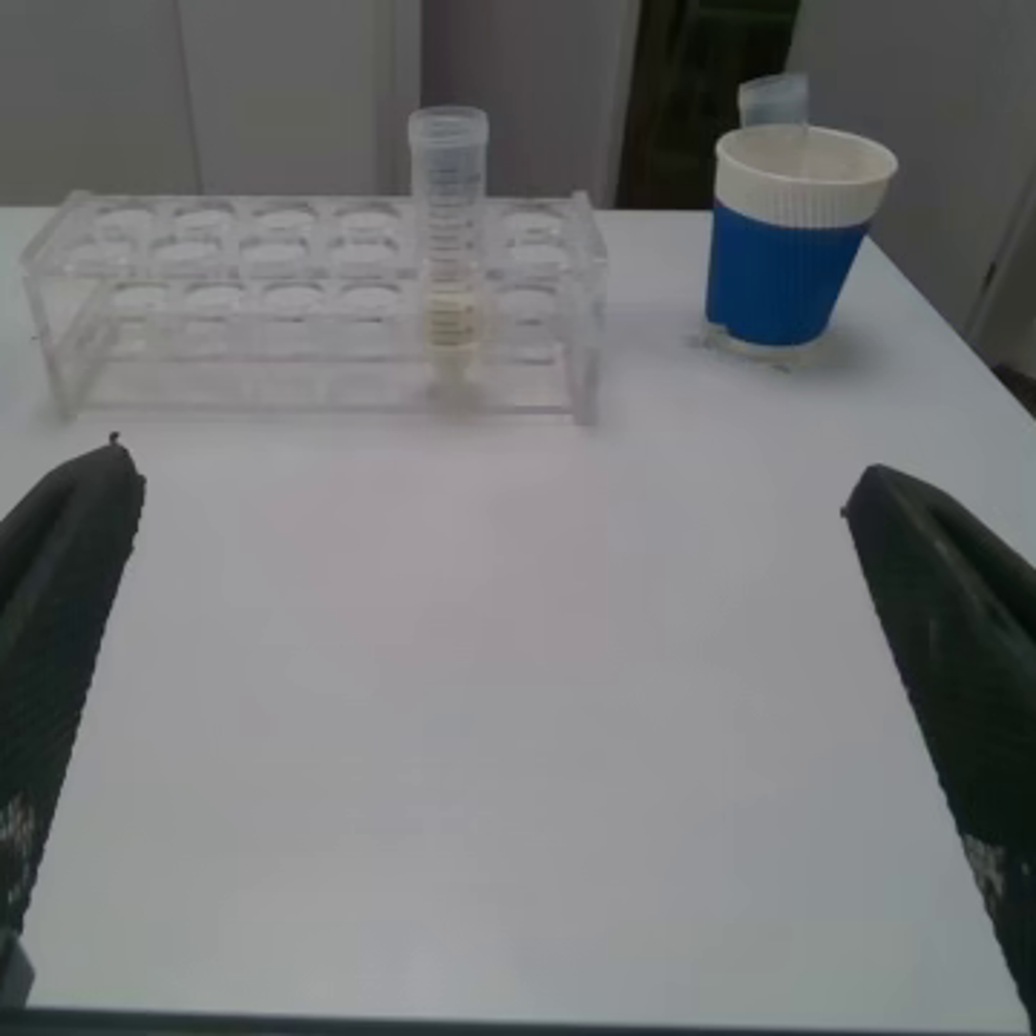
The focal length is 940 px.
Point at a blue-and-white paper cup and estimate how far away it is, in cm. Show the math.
Position in the image: (798, 168)
Edge pixels: (792, 351), (809, 127)
Apparent span = √((809 − 792)² + (351 − 127)²) = 225 px
Actual span ≈ 10.3 cm
Depth = focal length × actual span ÷ apparent span = 940 × 10.3 ÷ 225 = 43.0 cm
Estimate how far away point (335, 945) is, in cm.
23.7
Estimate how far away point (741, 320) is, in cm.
45.0
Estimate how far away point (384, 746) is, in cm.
28.2
